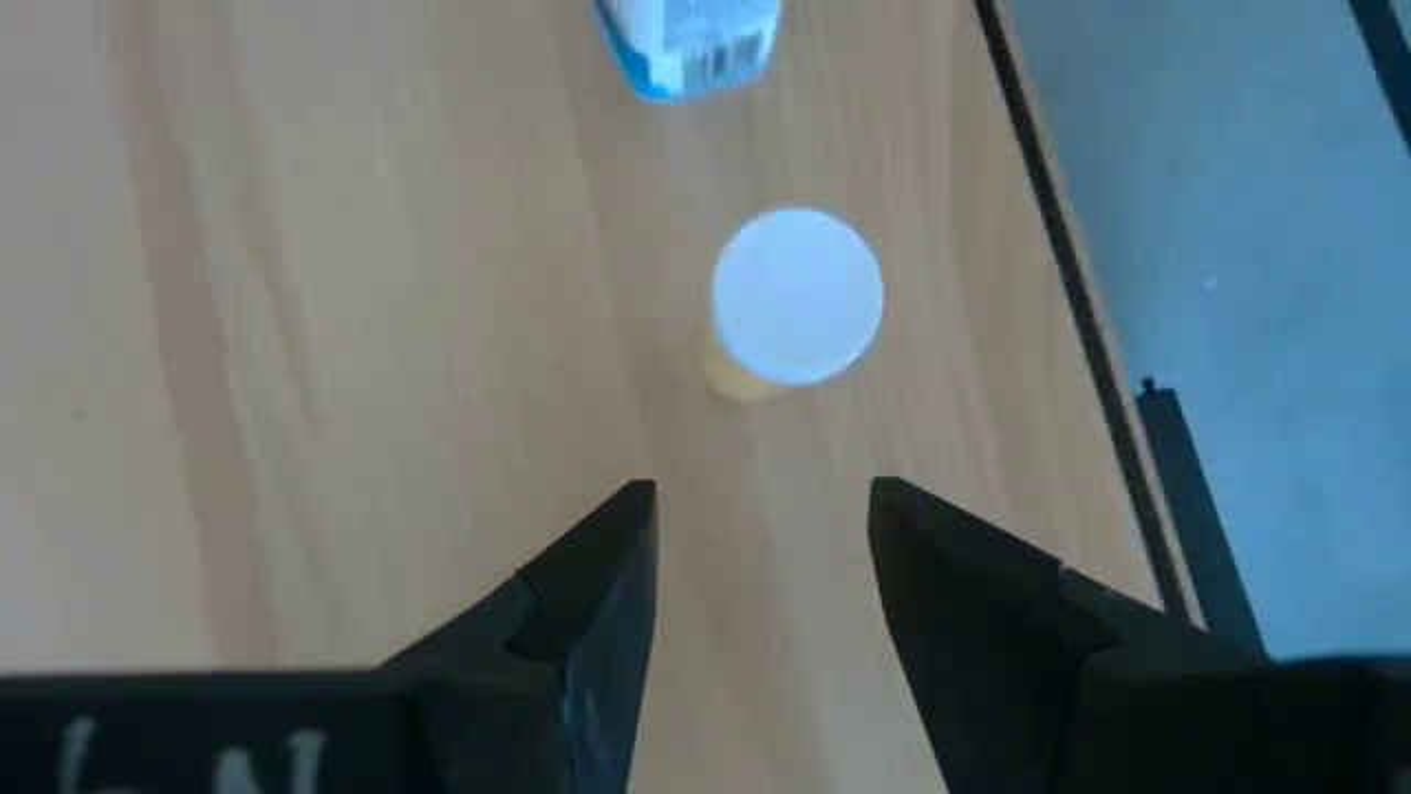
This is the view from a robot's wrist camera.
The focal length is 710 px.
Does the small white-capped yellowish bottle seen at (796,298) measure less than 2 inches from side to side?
Yes
